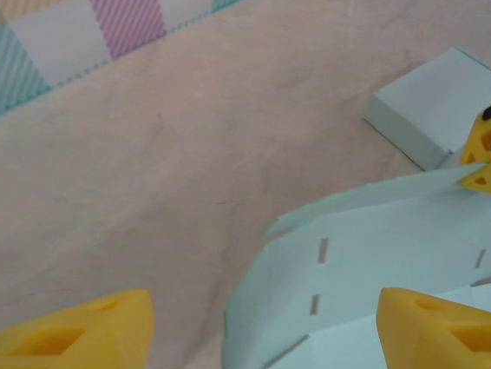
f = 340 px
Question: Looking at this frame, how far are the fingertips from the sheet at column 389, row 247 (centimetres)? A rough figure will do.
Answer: 15

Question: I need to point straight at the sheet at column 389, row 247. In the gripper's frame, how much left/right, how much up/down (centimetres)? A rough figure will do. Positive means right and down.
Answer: [8, 6]

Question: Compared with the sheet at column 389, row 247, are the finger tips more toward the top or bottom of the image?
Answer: bottom

